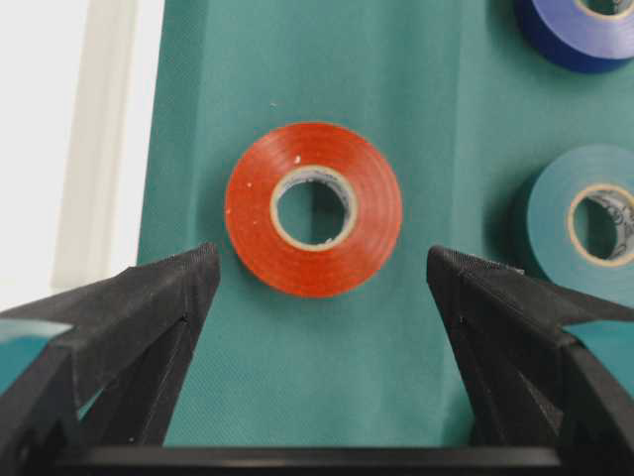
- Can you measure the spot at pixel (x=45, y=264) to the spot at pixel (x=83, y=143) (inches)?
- roughly 2.1in
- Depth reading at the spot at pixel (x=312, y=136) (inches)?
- roughly 10.6in
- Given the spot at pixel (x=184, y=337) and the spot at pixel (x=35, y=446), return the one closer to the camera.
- the spot at pixel (x=35, y=446)
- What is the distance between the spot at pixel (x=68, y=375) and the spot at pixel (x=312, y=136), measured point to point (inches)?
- roughly 7.5in
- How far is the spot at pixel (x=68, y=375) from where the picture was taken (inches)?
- roughly 3.7in
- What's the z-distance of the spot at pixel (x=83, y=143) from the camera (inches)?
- roughly 10.8in
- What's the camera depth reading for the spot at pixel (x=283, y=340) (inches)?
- roughly 10.7in
